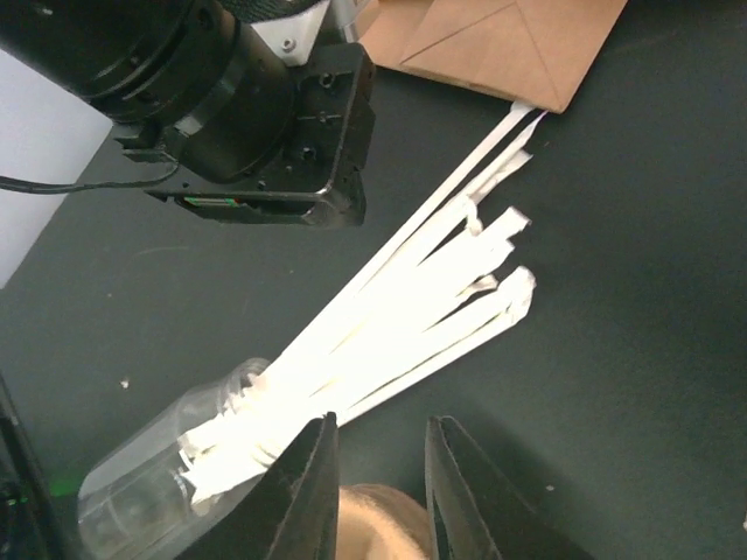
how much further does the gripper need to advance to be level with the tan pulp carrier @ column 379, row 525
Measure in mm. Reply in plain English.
The tan pulp carrier @ column 379, row 525 is 44 mm ahead.
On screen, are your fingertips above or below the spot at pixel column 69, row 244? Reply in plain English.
In the image, the fingertips are below the spot at pixel column 69, row 244.
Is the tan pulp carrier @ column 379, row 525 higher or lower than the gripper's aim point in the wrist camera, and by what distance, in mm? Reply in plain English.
88 mm down relative to the gripper axis.
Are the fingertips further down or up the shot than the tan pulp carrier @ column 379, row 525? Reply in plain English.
In the shot, the fingertips appear further up.
